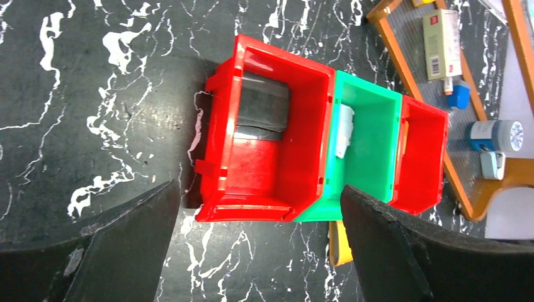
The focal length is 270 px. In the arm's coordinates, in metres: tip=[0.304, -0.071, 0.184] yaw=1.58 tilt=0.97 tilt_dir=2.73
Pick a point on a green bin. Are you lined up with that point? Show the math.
Green bin: pixel (364, 170)
Spot straight below the gripper: (179, 166)
Error right in the picture ≈ 0.244 m
Error up in the picture ≈ -0.011 m
Picture right, in the arm's axes = (cos(yaw), sin(yaw)) = (cos(1.58), sin(1.58)) = (-0.009, 1.000)
Picture up, in the arm's axes = (-sin(yaw), cos(yaw)) = (-1.000, -0.009)
Move = error right * picture right + error up * picture up = 0.244 * (-0.009, 1.000) + (-0.011) * (-1.000, -0.009) = (0.009, 0.244) m
Target = tip + move = (0.304, -0.071) + (0.009, 0.244) = (0.313, 0.173) m
Distance to move = sqrt(0.009^2 + 0.244^2) = 0.244 m
Lined up (within 0.02 m)? 0.244 >= 0.02, so no
